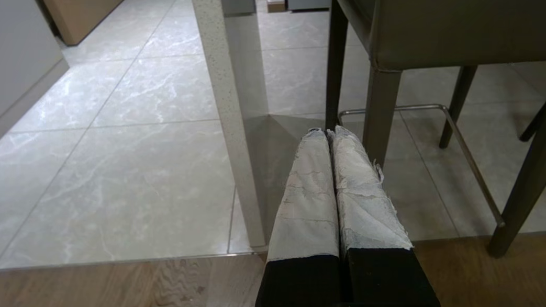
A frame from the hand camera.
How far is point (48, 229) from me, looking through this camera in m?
1.024 meters

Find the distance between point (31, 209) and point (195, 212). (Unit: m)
0.515 meters

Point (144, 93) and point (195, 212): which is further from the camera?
Point (144, 93)

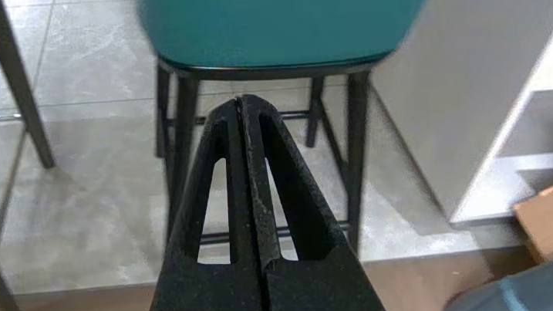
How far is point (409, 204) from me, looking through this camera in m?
1.276 meters

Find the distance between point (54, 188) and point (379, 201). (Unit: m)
0.813 meters

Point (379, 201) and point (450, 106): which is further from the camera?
Point (379, 201)

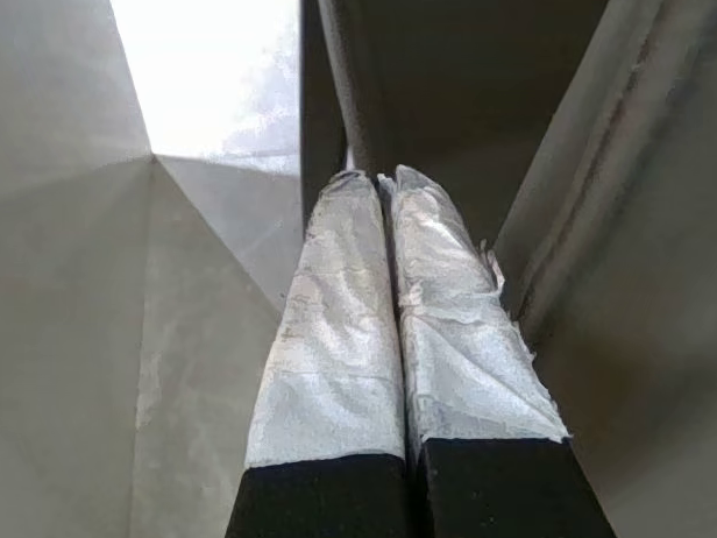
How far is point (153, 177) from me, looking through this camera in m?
1.024 meters

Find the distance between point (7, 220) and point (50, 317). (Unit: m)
0.107 meters

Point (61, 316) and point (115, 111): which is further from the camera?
Point (115, 111)

